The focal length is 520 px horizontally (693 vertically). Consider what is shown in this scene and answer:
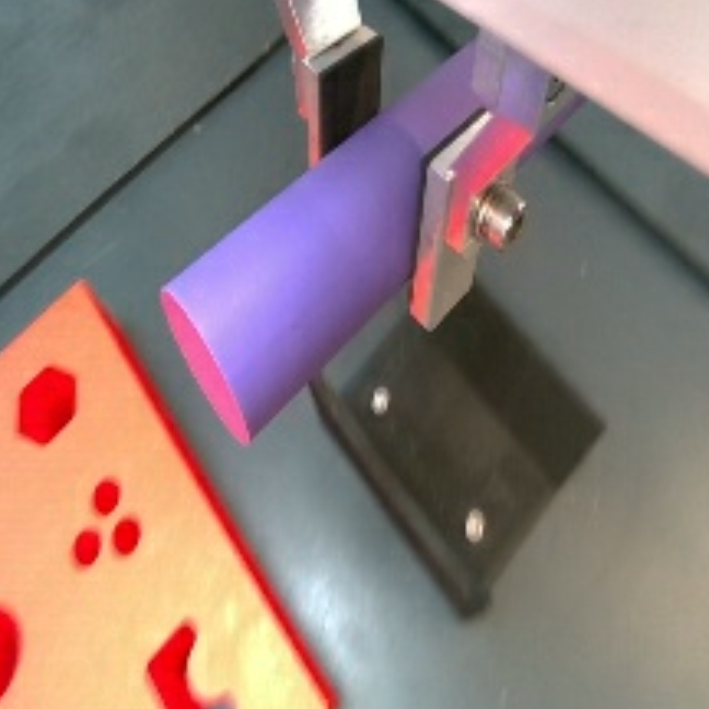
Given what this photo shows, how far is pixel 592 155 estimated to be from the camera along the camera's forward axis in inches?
13.65

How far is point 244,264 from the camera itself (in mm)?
117

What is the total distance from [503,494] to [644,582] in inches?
3.21

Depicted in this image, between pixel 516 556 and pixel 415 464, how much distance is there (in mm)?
67

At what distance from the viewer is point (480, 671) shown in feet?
0.884

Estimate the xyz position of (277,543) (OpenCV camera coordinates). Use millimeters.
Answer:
(-44, 82, 297)

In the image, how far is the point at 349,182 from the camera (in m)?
0.129

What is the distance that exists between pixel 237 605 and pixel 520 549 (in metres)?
0.154

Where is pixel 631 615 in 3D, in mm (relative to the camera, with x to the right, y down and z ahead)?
(147, 104, 272)

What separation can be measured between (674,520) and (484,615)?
115mm

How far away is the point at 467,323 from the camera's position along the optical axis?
30.3 cm

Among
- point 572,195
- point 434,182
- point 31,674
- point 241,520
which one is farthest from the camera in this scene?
point 572,195

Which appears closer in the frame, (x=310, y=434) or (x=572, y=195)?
(x=310, y=434)

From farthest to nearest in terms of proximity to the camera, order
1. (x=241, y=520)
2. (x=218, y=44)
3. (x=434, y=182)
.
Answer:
(x=218, y=44) → (x=241, y=520) → (x=434, y=182)

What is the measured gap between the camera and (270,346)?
0.379 feet

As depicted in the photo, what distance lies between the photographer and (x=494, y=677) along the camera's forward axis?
26.8 cm

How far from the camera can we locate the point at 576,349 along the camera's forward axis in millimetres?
319

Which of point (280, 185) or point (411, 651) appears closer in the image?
point (411, 651)

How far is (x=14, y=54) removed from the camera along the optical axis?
1.097 ft

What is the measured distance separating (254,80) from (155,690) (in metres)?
0.329

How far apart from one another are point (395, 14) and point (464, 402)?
25.7 centimetres

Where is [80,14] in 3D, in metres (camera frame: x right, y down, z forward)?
(-0.187, -0.174, 0.346)

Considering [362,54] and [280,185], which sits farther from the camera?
[280,185]
